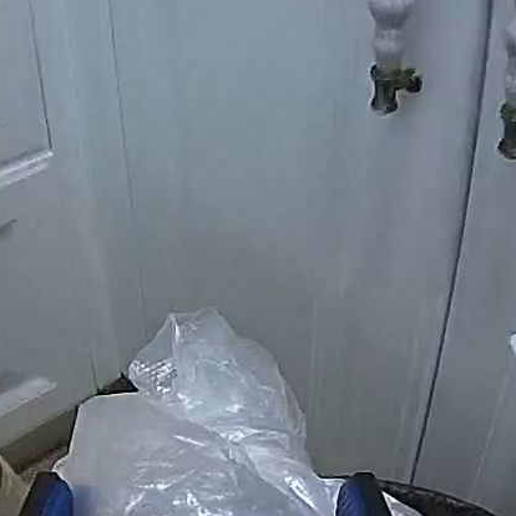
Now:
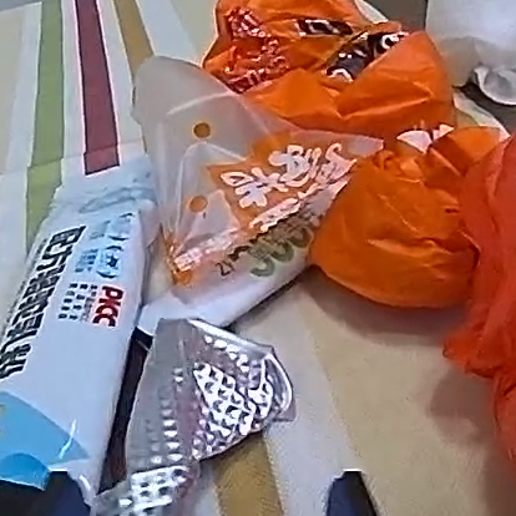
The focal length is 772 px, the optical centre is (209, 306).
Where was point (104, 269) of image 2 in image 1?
out of view
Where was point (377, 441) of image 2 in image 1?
out of view
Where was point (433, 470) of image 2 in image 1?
out of view
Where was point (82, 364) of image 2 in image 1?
out of view
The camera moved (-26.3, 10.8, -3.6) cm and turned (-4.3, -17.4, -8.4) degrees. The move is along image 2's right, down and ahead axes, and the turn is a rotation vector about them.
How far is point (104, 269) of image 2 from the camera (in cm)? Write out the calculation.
Match in image 1: out of view, so can't triangulate
Depth ≈ 18.0 cm
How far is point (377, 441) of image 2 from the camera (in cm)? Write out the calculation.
Match in image 1: out of view, so can't triangulate
Depth ≈ 15.7 cm
